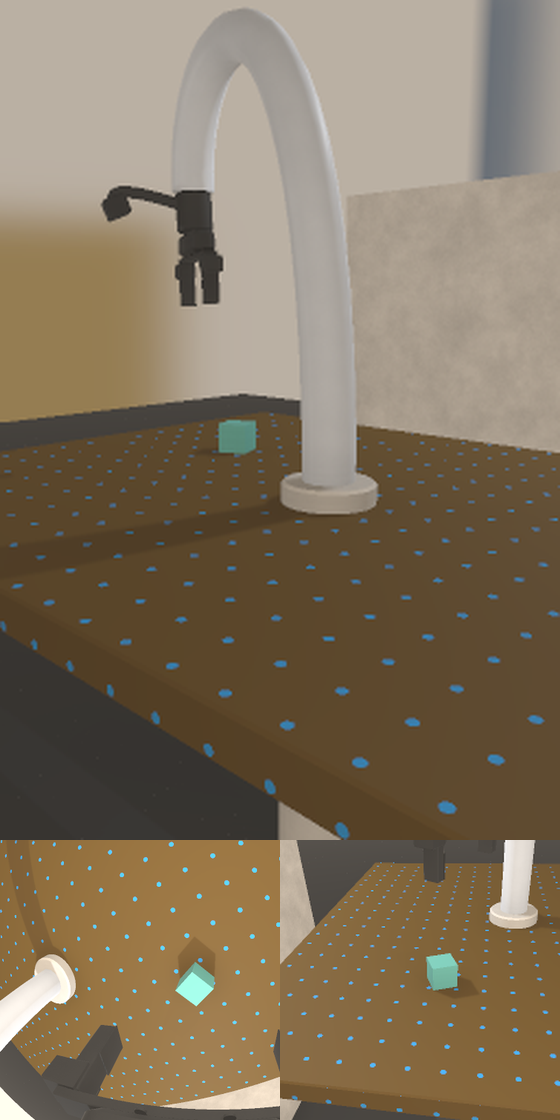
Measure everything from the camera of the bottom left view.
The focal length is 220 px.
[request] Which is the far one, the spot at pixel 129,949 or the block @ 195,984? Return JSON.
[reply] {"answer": "spot at pixel 129,949"}
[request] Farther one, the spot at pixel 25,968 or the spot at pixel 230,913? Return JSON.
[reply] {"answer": "spot at pixel 25,968"}
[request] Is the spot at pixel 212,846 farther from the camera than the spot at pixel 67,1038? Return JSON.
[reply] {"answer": false}
